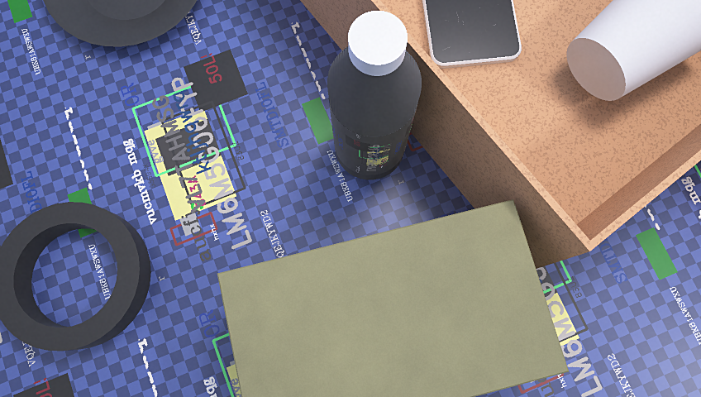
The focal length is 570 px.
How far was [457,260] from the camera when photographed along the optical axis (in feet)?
1.134

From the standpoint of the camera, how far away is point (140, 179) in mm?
457

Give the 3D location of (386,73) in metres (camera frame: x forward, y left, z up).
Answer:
(0.296, -0.019, 0.065)

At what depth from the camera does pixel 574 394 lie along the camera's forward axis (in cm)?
41.8

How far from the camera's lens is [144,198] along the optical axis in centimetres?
45.4

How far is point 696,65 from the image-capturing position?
0.471m

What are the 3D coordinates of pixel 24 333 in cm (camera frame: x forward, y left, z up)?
(40.8, 23.3, -9.7)

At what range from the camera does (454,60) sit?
465 mm

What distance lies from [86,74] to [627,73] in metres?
0.425

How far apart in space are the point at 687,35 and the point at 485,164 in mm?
182

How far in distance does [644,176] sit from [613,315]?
10.7 centimetres

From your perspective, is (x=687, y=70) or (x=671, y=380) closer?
(x=671, y=380)

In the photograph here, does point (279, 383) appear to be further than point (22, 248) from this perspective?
No

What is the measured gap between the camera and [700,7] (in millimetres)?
402

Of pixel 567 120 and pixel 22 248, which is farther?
pixel 567 120

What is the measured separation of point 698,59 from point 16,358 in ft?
1.933

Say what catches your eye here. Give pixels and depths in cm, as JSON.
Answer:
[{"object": "box", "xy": [396, 313], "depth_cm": 33.9}, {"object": "bottle", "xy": [373, 96], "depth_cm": 31.5}]

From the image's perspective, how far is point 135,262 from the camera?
0.419 meters
